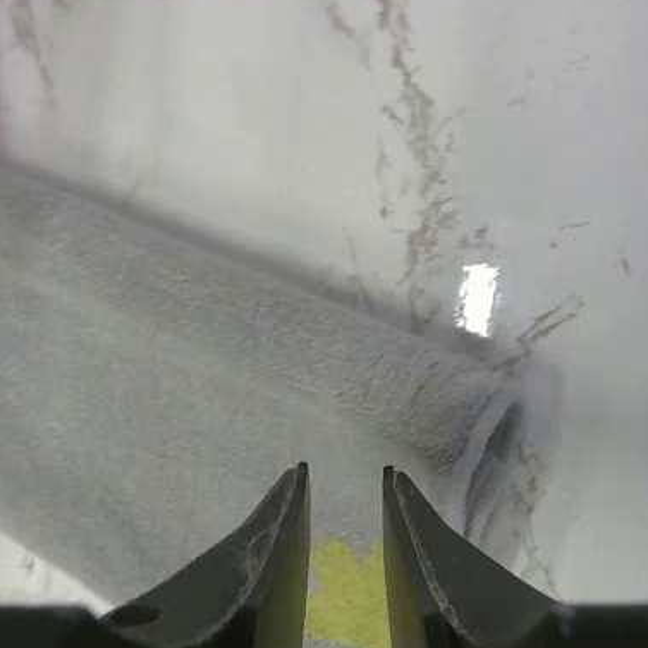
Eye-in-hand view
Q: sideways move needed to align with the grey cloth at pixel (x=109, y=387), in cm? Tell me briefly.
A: Maybe 8.2 cm to the left.
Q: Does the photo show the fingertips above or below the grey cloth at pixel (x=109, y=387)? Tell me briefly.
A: In the photo, the fingertips are below the grey cloth at pixel (x=109, y=387).
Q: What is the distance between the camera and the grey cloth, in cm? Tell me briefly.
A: 23.1 cm or so.
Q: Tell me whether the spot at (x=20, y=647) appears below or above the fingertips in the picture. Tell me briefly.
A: The spot at (x=20, y=647) appears below the fingertips in the picture.
